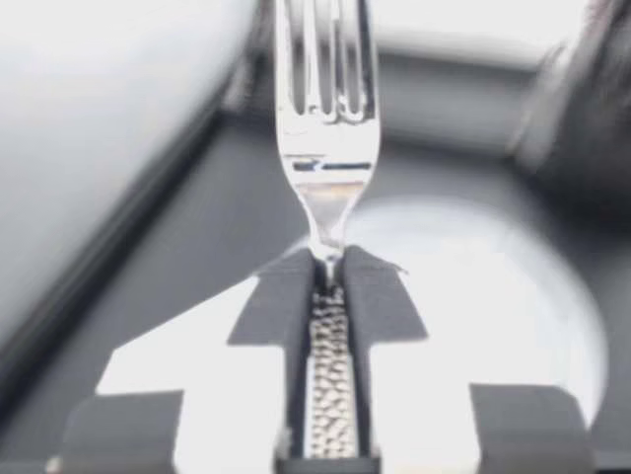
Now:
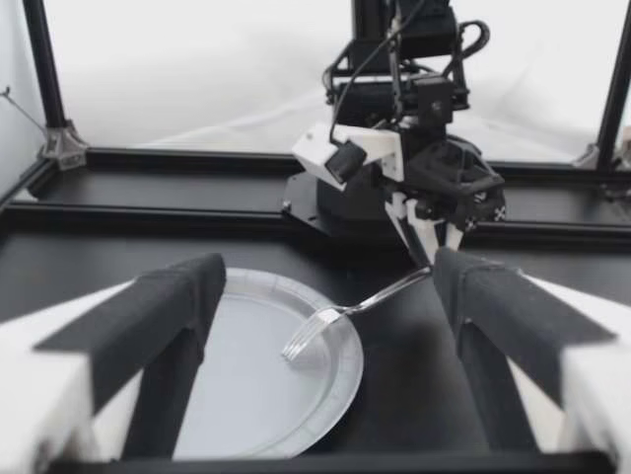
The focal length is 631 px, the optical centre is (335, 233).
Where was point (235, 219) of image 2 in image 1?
[458, 146]
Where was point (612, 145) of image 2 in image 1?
out of view
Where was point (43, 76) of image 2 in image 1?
out of view
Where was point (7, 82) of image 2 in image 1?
out of view
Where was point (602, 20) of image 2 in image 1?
out of view
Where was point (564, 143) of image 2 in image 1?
out of view
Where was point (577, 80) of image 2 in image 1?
out of view
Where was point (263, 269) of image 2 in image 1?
[490, 215]
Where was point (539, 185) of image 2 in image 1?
out of view
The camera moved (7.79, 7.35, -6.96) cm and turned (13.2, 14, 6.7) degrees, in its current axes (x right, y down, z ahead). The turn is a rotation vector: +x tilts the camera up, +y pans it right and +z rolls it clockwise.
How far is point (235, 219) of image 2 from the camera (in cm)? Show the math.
Same point in image 1: (458, 146)
Lens distortion: small
Corrected for the turn = (458, 146) rotated by (-13.2, -14, -6.7) degrees = (299, 288)
Shift in y = 288 - 219 = 69 px
Pixels from centre = 288 - 233 = 55 px
Depth = (focal length * move down - pixels from centre * move ahead) / shift = (631 * 7.35 - 55 * (-6.96)) / 69 = (4637.85 - (-382.8)) / 69 = 5020.65 / 69 = 72.8 cm
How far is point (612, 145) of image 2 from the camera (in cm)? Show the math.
Same point in image 1: out of view, so can't triangulate
Depth: about 82.9 cm
